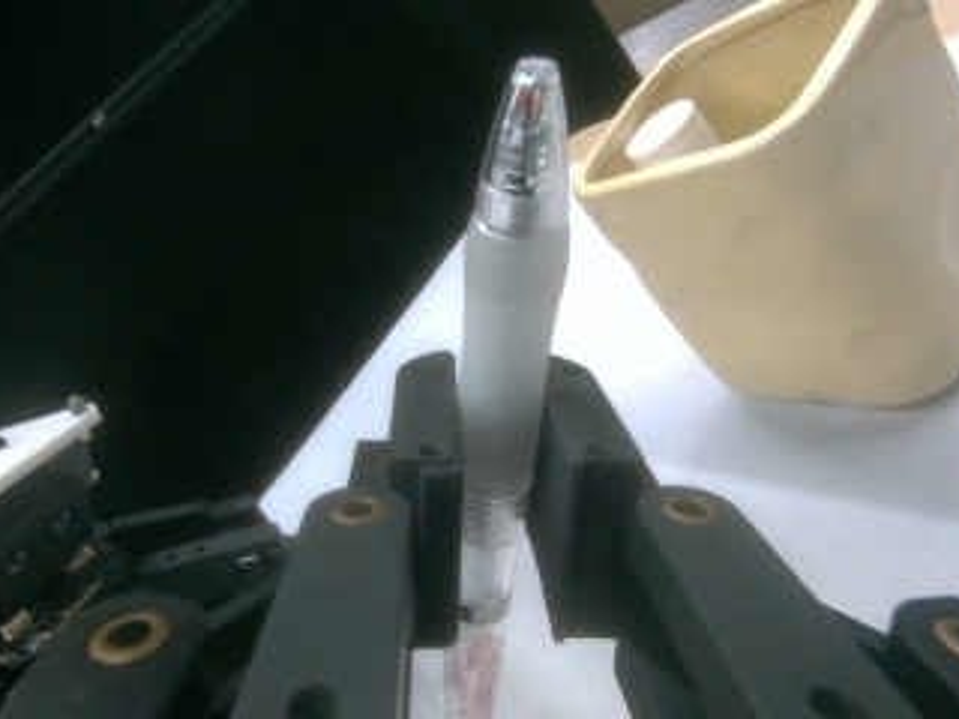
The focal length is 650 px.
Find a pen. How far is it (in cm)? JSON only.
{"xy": [516, 232], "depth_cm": 7.2}
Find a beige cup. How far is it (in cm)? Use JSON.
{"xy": [816, 238], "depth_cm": 16.6}
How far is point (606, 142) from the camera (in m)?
0.222
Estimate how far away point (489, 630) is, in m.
0.111
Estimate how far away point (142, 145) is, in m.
1.153
